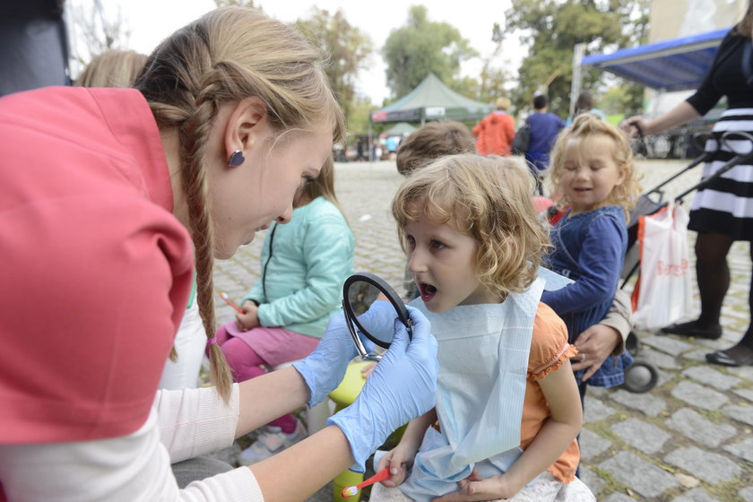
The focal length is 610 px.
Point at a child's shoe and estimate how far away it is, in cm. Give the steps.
Pixel: (271, 444)
Edge pixels: (238, 460), (305, 428)
Span in the image = √((305 - 238)² + (460 - 428)²) = 74 px
True span ≈ 15.3 cm
Depth = focal length · true span / span in the image = 610 · 15.3 / 74 = 126.1 cm
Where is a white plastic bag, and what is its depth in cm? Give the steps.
Pixel: (662, 269)
Edge pixels: (657, 328), (670, 203)
Span in the image = √((670 - 657)² + (328 - 203)²) = 126 px
True span ≈ 31.0 cm
Depth = focal length · true span / span in the image = 610 · 31.0 / 126 = 150.1 cm
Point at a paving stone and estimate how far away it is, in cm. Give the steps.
Pixel: (704, 464)
Edge pixels: (667, 454), (738, 473)
Span in the image = √((738 - 667)² + (473 - 454)²) = 73 px
True span ≈ 14.2 cm
Depth = focal length · true span / span in the image = 610 · 14.2 / 73 = 118.7 cm
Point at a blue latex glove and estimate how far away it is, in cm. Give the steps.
Pixel: (392, 391)
Edge pixels: (354, 457), (429, 324)
Span in the image = √((429 - 354)² + (457 - 324)²) = 153 px
True span ≈ 19.7 cm
Depth = focal length · true span / span in the image = 610 · 19.7 / 153 = 78.5 cm
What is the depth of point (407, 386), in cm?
78.6
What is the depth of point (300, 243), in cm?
131.0
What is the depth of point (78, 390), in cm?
55.1
